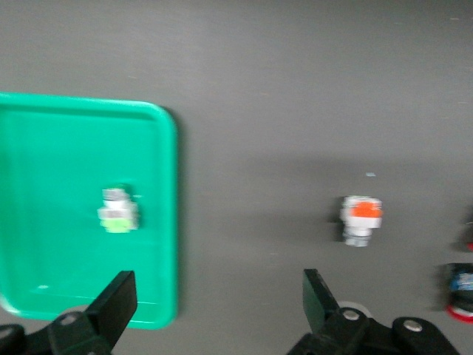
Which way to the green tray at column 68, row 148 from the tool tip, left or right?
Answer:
Left
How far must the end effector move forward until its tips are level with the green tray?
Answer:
0.232 metres
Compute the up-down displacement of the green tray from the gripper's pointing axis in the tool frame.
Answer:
0.086 metres up
